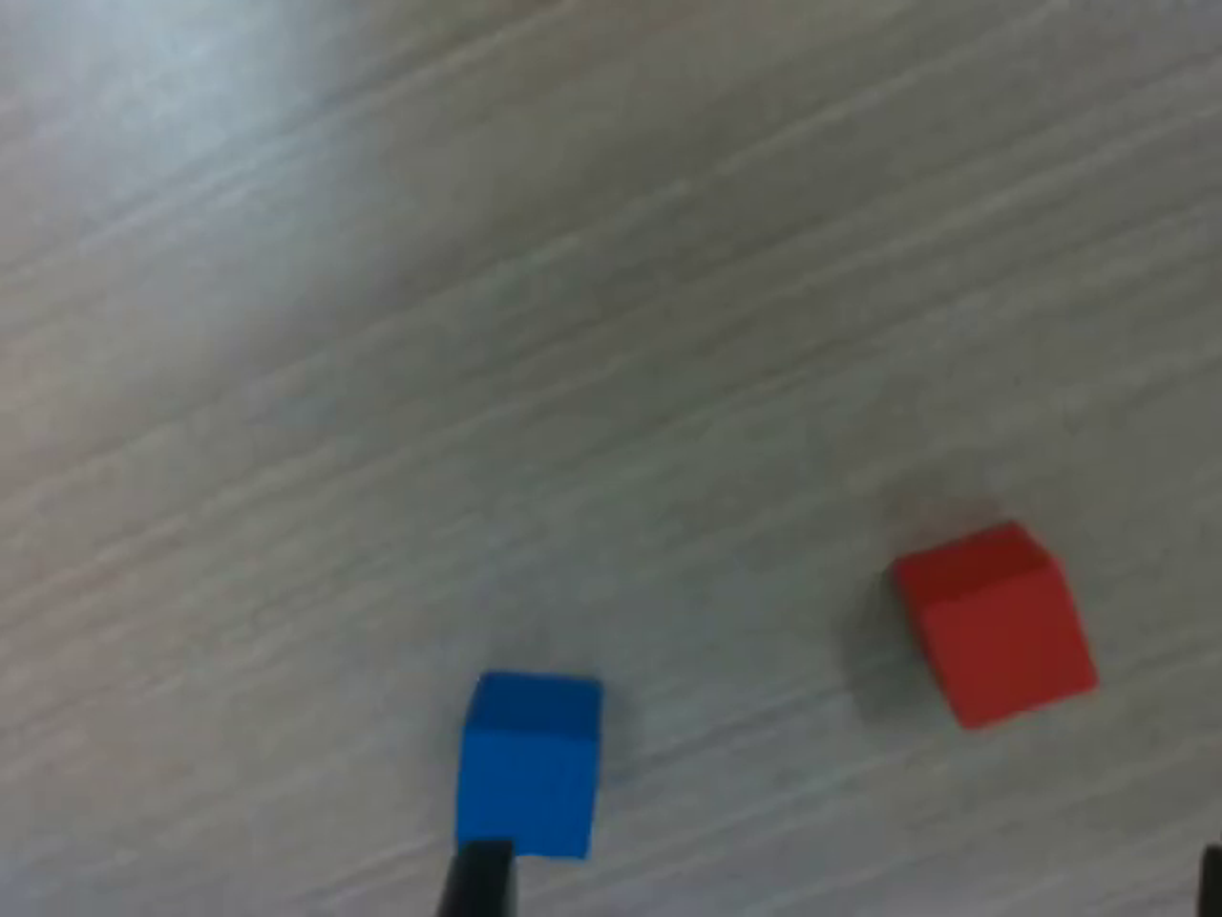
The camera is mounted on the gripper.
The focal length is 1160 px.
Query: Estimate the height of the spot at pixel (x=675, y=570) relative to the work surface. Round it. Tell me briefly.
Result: It's 0 centimeters up.
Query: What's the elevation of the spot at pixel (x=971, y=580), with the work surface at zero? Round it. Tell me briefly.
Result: Its height is 2 centimeters.
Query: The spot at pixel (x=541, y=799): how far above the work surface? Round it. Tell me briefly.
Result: Its height is 3 centimeters.
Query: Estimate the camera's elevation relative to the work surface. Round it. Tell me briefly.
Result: The camera is at 22 centimeters.
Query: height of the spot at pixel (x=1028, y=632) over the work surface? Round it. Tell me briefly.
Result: It's 3 centimeters up.
